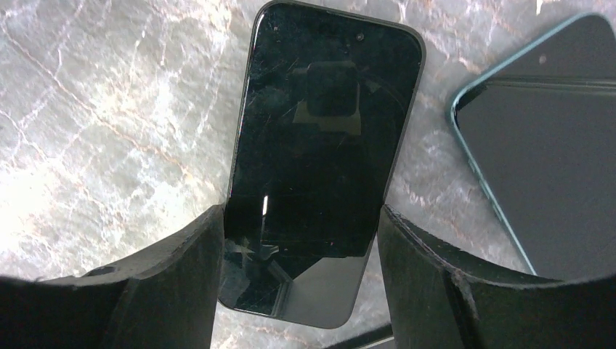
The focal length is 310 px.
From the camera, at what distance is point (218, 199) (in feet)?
0.500

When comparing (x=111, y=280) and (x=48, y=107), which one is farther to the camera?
(x=48, y=107)

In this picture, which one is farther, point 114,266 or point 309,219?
point 309,219

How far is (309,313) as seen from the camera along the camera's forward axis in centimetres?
16.5

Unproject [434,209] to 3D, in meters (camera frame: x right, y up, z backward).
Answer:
(0.064, -0.017, -0.156)

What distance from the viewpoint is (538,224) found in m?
0.150

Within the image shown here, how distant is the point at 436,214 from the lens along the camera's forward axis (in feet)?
0.513

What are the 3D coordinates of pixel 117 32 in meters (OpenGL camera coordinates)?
(-0.080, 0.061, -0.132)

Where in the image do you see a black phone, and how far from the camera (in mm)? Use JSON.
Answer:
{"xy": [323, 131], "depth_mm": 138}

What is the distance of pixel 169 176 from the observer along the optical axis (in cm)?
14.9

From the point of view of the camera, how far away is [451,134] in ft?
0.479

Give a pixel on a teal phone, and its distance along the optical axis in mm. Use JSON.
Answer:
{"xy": [537, 138], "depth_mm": 138}

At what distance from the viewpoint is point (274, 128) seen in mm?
138

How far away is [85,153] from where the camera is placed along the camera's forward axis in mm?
145

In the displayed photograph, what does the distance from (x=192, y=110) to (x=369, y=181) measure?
0.284 feet

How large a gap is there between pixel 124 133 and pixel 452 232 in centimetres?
16.6

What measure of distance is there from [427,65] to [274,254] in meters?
0.112

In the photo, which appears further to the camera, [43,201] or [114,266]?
[43,201]

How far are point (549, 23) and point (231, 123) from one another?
145 millimetres
